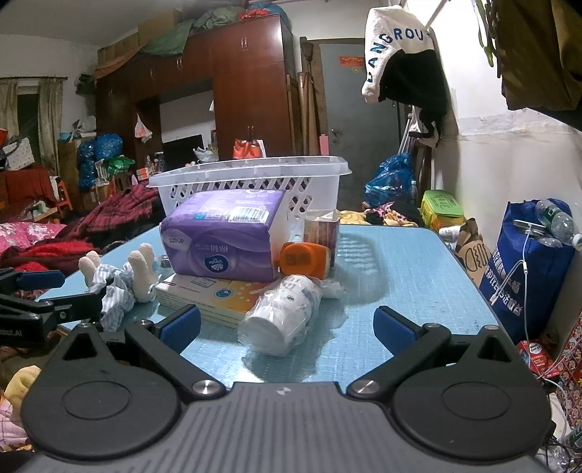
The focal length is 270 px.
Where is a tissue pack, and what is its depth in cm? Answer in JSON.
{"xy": [222, 237], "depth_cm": 24.9}
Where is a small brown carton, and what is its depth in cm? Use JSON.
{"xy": [322, 229], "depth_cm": 31.9}
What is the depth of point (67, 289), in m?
0.306
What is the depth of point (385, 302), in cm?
26.6
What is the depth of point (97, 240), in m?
1.157
